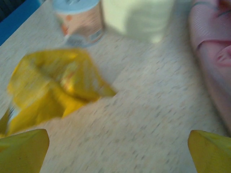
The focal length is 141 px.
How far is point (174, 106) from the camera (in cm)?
17.1
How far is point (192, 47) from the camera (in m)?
0.233
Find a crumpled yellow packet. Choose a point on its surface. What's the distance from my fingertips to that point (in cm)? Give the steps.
Where the fingertips would meet: pixel (117, 137), depth ≈ 9.3 cm
Crumpled yellow packet: pixel (54, 90), depth ≈ 12.9 cm
Ahead = object depth - fingertip depth = 12.9 - 9.3 = 3.6 cm
Right of the fingertips ≈ -5.7 cm
Down from the fingertips ≈ -3.0 cm
Distance = sqrt(ahead^2 + right^2 + down^2) = sqrt(3.6^2 + (-5.7)^2 + (-3.0)^2) = 7.4 cm
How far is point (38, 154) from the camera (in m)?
0.084
